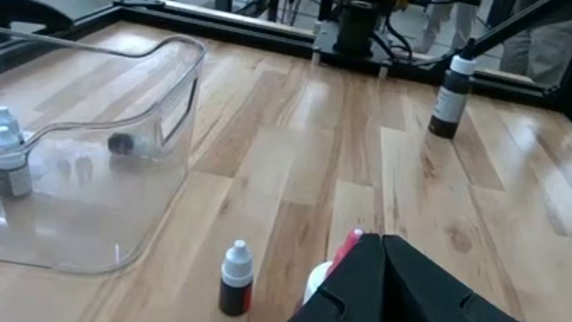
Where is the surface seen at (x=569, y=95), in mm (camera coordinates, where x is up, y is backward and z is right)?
(109, -681, 462)

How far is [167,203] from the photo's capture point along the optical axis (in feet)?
1.18

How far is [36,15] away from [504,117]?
0.64 meters

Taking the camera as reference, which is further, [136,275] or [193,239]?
[193,239]

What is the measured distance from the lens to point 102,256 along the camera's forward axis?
302mm

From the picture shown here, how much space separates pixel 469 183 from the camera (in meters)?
0.45

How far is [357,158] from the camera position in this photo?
1.513 feet

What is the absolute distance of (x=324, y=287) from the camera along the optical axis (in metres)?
0.07

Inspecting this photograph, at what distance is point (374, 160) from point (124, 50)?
1.262 ft

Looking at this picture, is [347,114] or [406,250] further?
[347,114]

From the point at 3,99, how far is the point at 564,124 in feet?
2.36

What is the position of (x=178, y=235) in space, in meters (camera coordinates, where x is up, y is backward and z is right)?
(-0.053, -0.329, -0.075)

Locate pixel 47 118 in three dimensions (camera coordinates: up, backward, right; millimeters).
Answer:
(39, -451, -219)

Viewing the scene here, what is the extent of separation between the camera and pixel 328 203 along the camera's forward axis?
386 millimetres

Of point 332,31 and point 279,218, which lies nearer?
point 279,218

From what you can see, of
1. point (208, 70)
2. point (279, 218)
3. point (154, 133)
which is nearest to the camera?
point (279, 218)

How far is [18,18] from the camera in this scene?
0.60m

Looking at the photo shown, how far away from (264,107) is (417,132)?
0.617ft

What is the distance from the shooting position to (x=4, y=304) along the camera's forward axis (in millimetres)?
263

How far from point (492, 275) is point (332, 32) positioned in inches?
20.17

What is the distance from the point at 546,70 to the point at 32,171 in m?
0.76

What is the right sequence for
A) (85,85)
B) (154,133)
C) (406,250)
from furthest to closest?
(85,85) > (154,133) > (406,250)

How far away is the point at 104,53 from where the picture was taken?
613 mm
